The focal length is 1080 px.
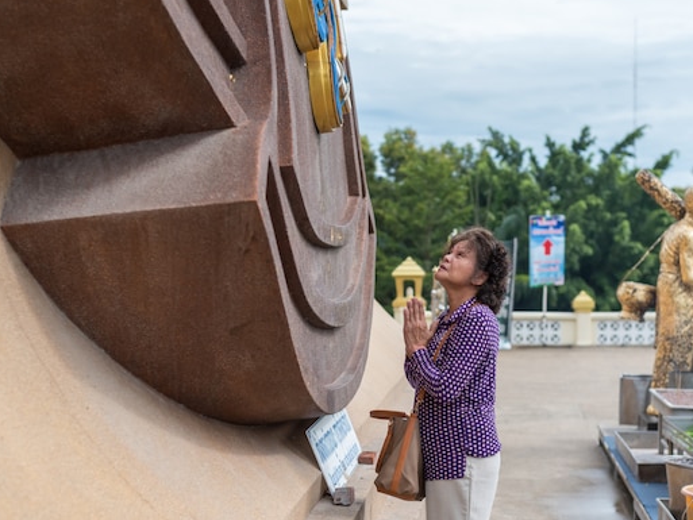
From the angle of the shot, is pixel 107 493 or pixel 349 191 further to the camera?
pixel 349 191

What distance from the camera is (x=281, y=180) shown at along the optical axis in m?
3.31

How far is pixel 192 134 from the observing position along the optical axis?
3046mm

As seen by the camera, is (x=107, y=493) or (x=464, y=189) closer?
(x=107, y=493)

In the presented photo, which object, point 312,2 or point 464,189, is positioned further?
point 464,189

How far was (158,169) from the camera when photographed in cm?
296

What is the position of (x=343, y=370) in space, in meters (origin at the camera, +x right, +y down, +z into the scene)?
(-0.01, 0.44, 4.32)

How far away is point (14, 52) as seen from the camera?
110 inches

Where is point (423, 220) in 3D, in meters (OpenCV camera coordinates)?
(1.74, -0.88, 24.43)

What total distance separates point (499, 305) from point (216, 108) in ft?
3.78

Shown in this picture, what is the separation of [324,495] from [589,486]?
3.21m

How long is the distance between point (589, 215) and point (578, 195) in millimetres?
918

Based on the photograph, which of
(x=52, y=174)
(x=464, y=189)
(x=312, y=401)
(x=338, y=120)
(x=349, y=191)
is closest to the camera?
(x=52, y=174)

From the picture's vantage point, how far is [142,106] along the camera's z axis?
296 centimetres

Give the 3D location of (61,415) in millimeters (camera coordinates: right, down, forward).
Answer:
(-698, 380, 2663)

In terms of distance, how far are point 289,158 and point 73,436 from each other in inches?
43.7

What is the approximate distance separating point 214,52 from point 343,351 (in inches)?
62.7

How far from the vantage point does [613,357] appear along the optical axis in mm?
14576

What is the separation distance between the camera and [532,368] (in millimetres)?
13317

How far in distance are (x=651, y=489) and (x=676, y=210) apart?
2658 millimetres

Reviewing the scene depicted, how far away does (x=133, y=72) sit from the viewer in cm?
288

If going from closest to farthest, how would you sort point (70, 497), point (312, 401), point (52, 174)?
point (70, 497), point (52, 174), point (312, 401)

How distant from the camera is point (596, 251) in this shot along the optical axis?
22837mm
